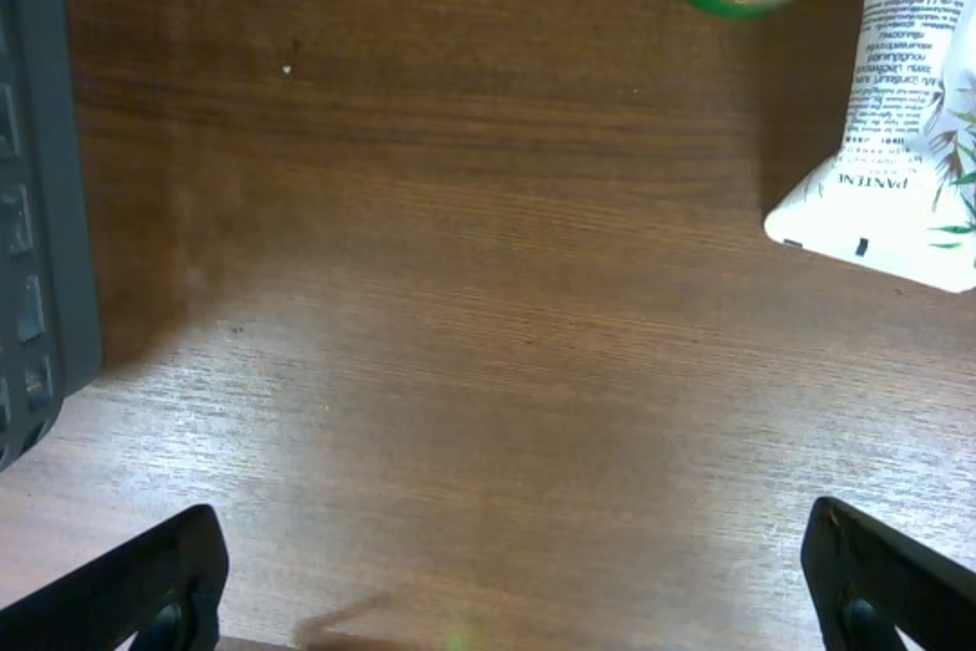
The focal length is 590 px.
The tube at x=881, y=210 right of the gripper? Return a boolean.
true
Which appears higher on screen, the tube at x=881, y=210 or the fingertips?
the tube at x=881, y=210
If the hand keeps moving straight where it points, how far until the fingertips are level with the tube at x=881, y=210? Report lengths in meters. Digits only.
0.131
